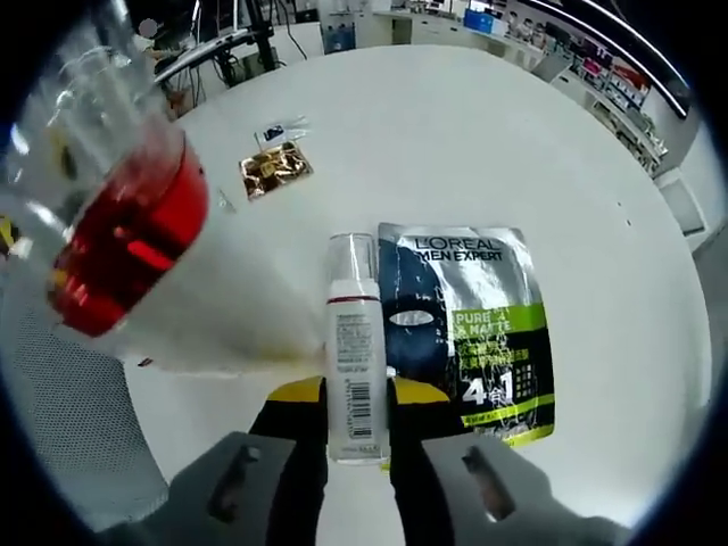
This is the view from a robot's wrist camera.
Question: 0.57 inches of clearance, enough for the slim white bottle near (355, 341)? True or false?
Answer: False.

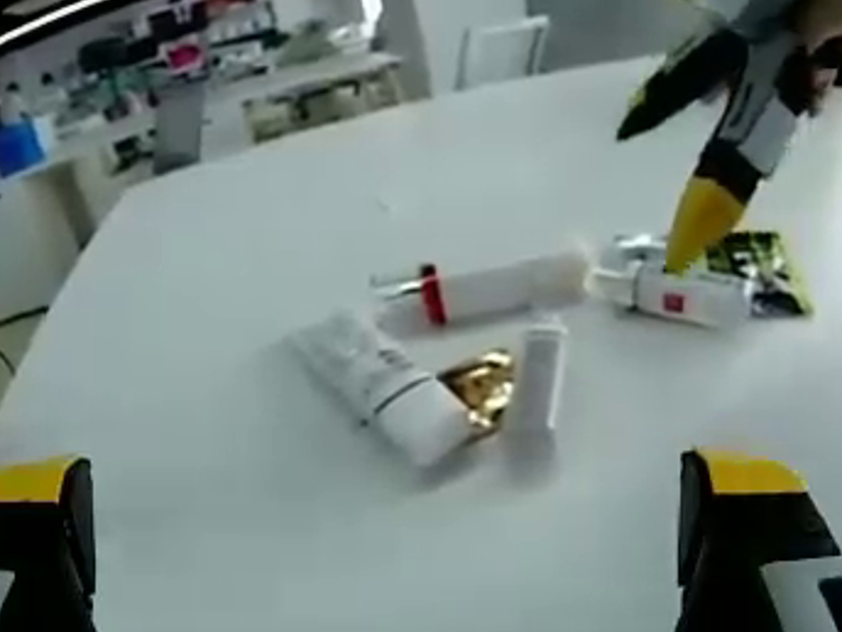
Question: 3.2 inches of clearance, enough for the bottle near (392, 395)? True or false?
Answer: True.

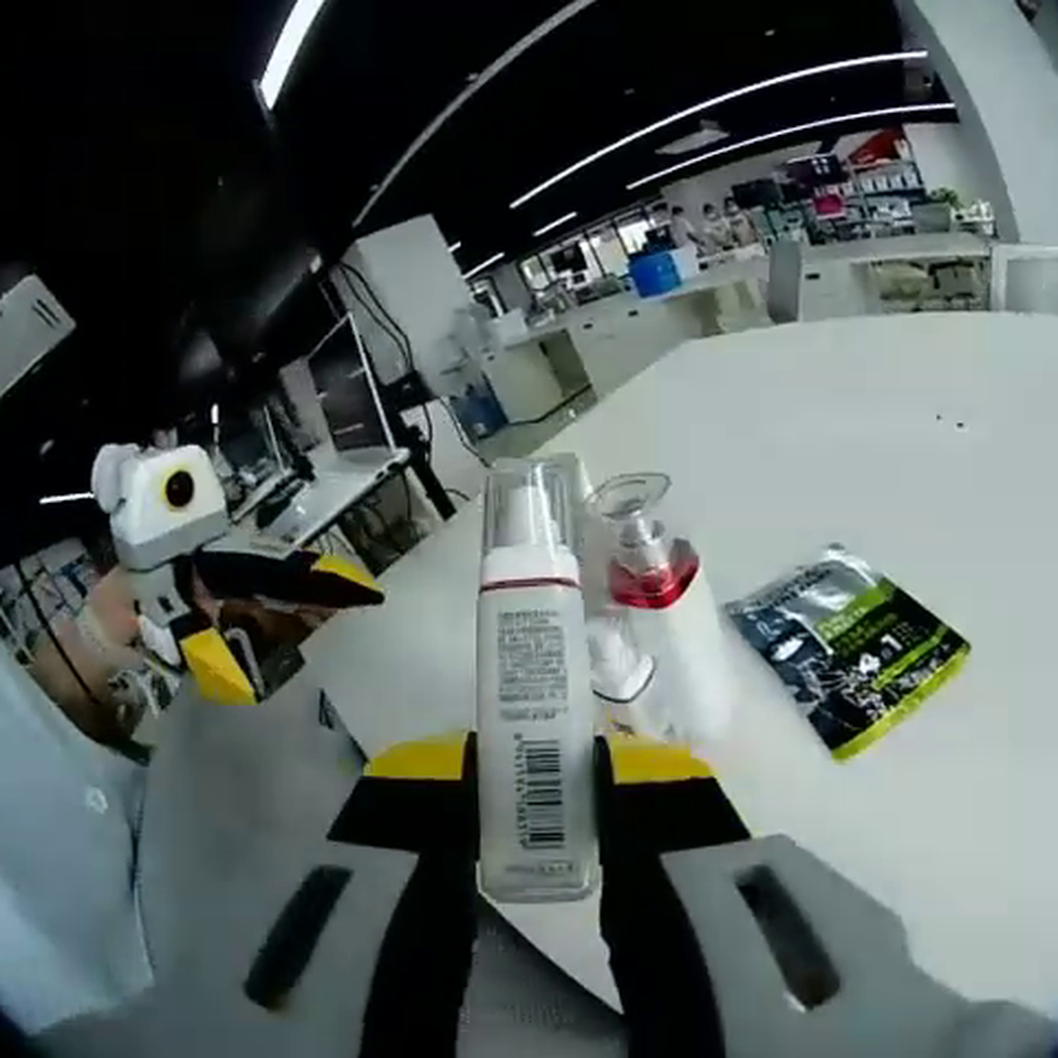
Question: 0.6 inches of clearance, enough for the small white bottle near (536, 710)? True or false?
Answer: False.

